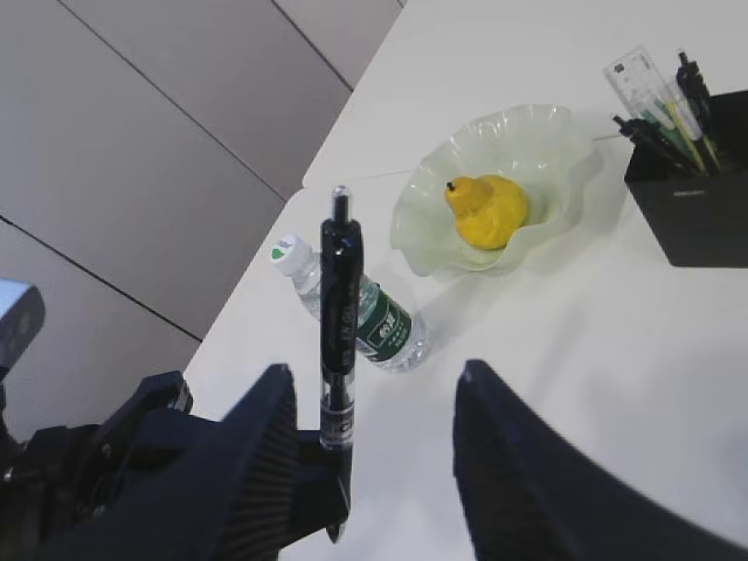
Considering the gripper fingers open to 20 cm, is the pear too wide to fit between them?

no

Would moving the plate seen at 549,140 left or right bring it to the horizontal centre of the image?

left

